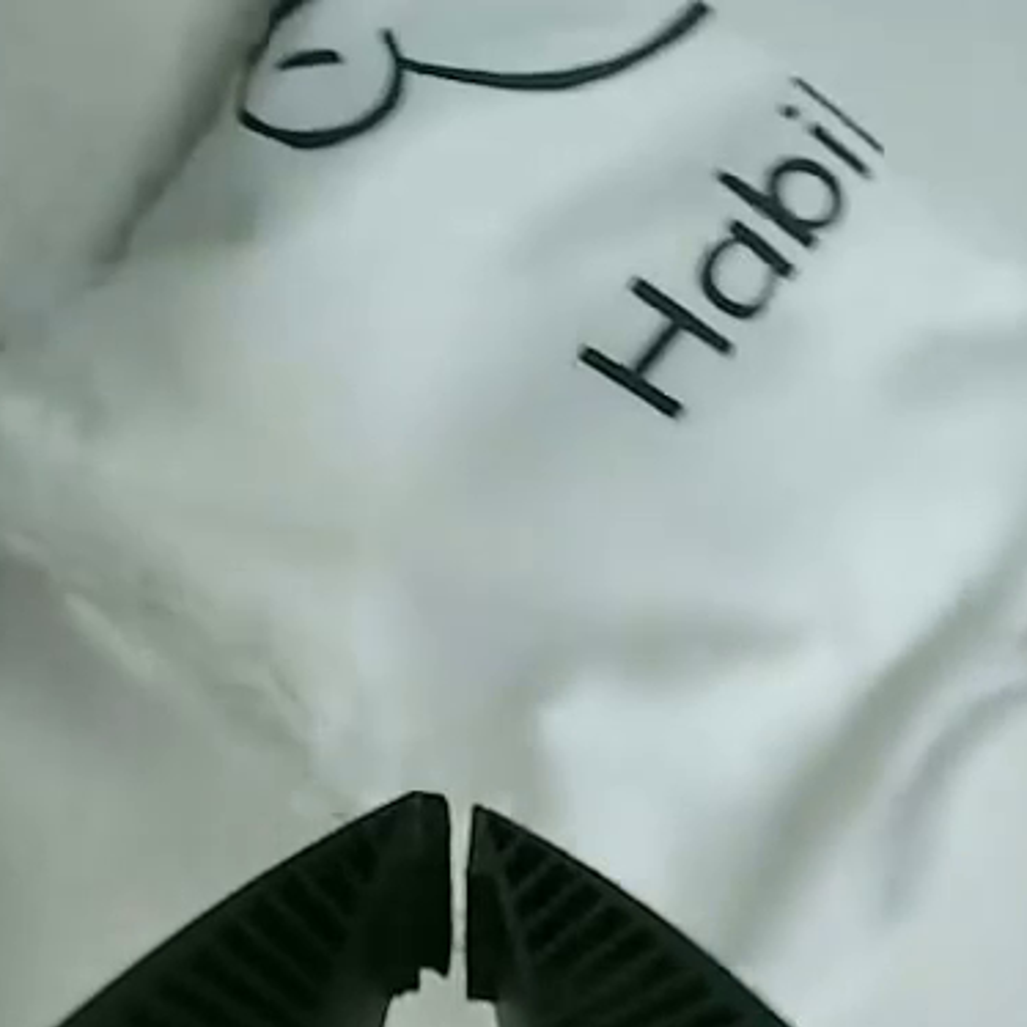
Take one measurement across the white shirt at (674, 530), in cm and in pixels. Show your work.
True size ≈ 17.3 cm
Endpoints: (178, 165), (970, 748)
Size in the image = √((970 - 178)² + (748 - 165)²) = 983 px
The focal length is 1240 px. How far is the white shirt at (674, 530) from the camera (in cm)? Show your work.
Distance from the camera = focal length · true size / size in the image = 1240 · 17.3 / 983 = 21.8 cm
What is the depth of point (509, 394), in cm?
21.3
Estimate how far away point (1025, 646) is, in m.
0.228
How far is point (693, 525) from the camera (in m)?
0.218
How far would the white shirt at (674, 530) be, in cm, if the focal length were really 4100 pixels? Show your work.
Distance from the camera = focal length · true size / size in the image = 4100 · 17.3 / 983 = 72.2 cm
